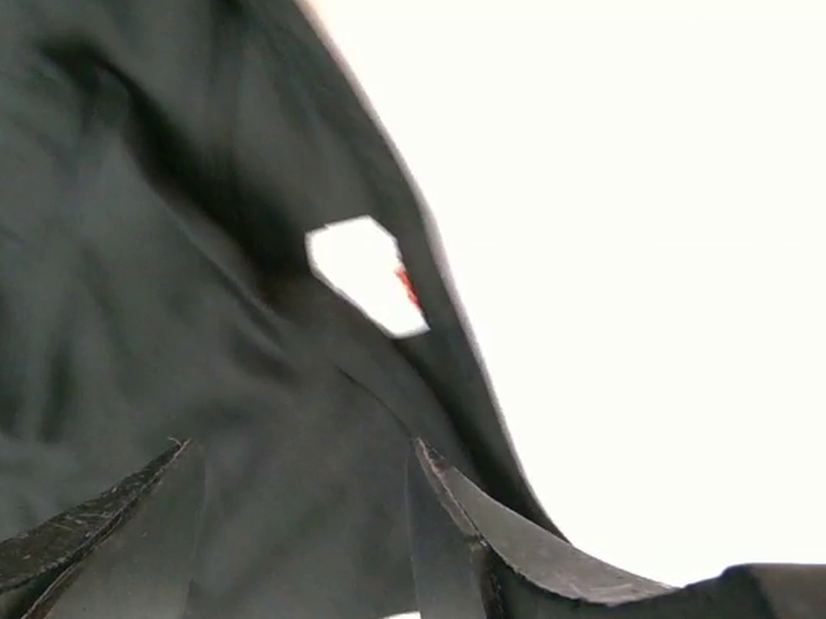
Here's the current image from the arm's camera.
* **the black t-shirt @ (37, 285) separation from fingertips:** 136 millimeters
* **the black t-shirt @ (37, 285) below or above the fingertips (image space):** above
